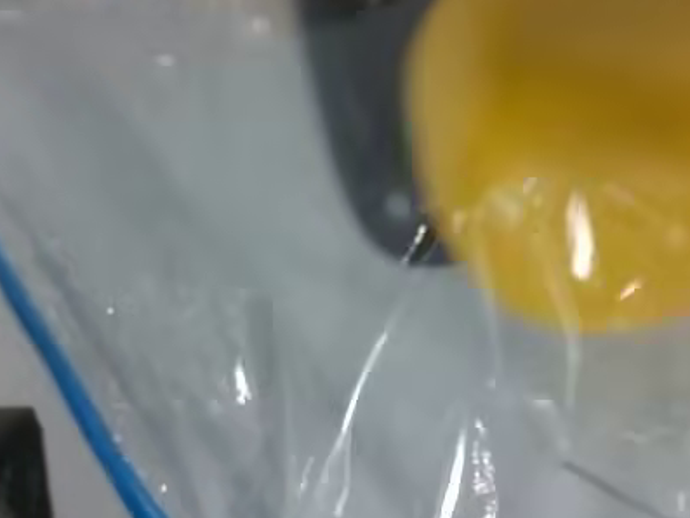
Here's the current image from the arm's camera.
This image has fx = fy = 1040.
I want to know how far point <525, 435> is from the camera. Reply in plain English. About 25.5 cm from the camera.
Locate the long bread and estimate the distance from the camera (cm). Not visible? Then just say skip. skip
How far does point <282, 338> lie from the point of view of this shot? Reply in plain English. 31.9 cm.
